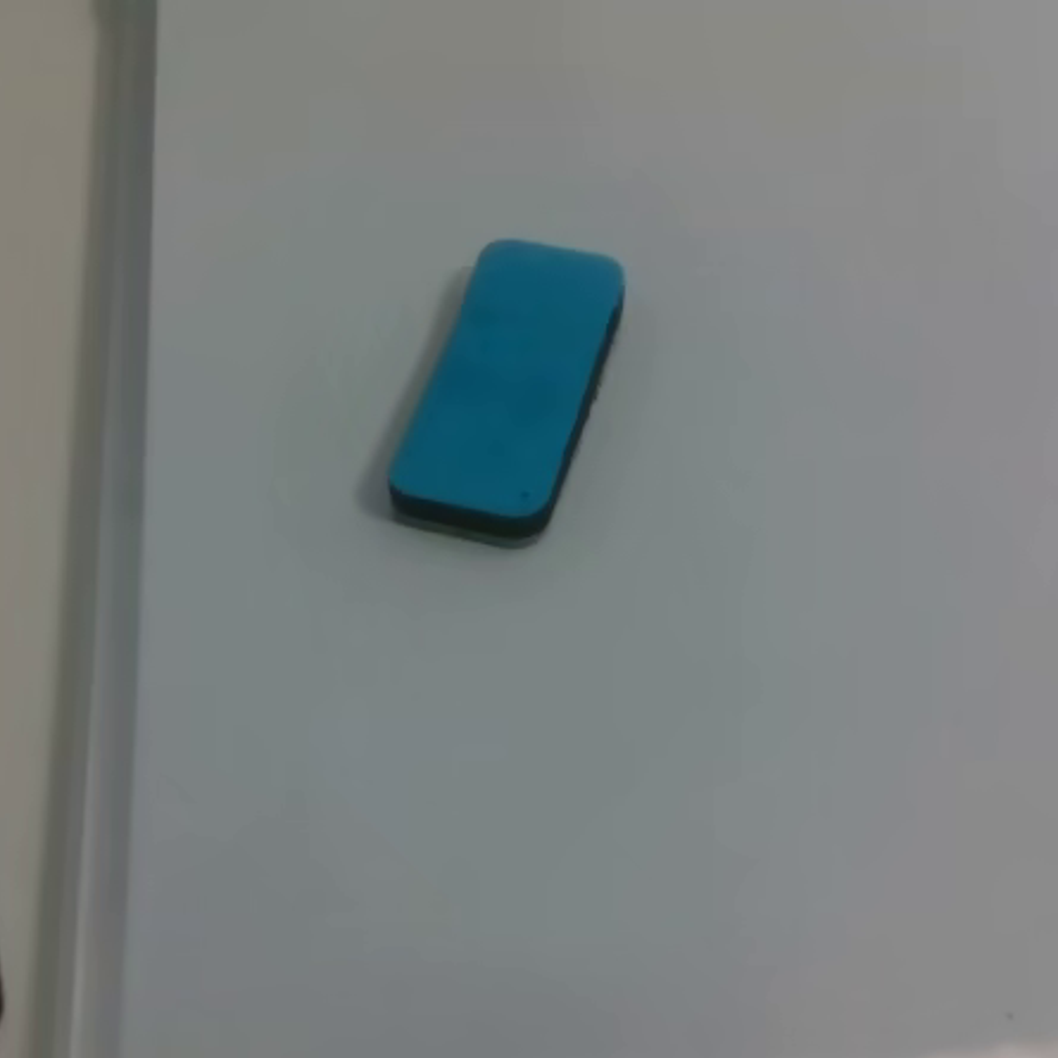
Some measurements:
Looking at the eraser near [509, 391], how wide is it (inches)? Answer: 1.9 inches.
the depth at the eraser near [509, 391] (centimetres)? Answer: 40.7 centimetres.
